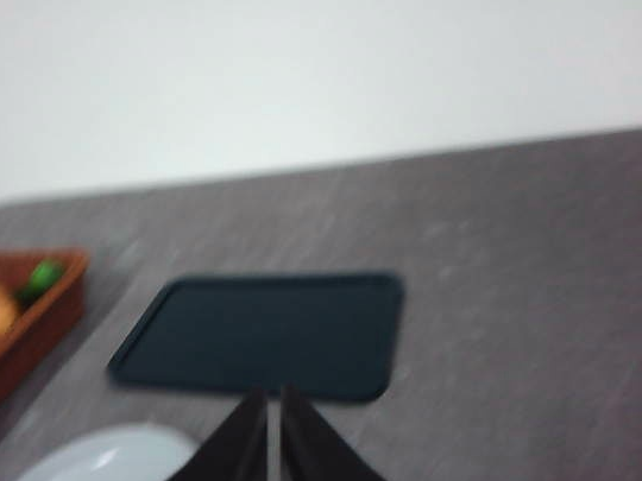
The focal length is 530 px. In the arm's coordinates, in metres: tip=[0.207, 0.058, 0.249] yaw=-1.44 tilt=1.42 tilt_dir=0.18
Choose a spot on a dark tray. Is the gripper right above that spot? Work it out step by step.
Dark tray: at (263, 334)
Where the gripper would land: below the image
Offset right in the image ~ -0.068 m
Offset up in the image ~ 0.311 m
Image right, in the arm's axes = (cos(yaw), sin(yaw)) = (cos(-1.44), sin(-1.44)) = (0.130, -0.991)
Image up, in the arm's axes = (-sin(yaw), cos(yaw)) = (0.991, 0.130)
Move = offset right * image right + offset up * image up = -0.068 * (0.130, -0.991) + 0.311 * (0.991, 0.130) = (0.299, 0.108) m
New position = tip + move = (0.207, 0.058) + (0.299, 0.108) = (0.506, 0.166) m
Length of the move = sqrt(0.299**2 + 0.108**2) = 0.318 m
Lined up (within 0.02 m)? 0.318 >= 0.02, so no
